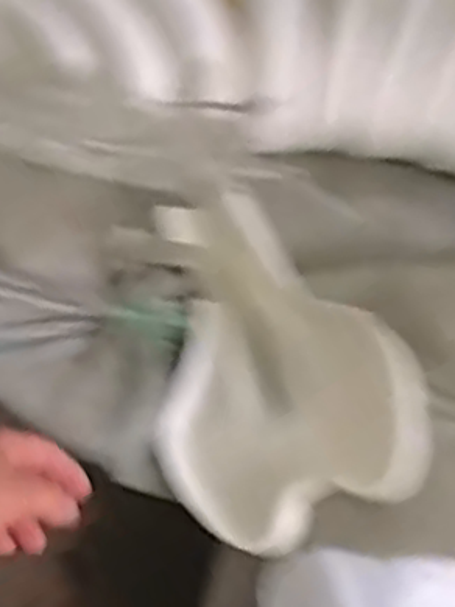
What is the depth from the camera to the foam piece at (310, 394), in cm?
60.9
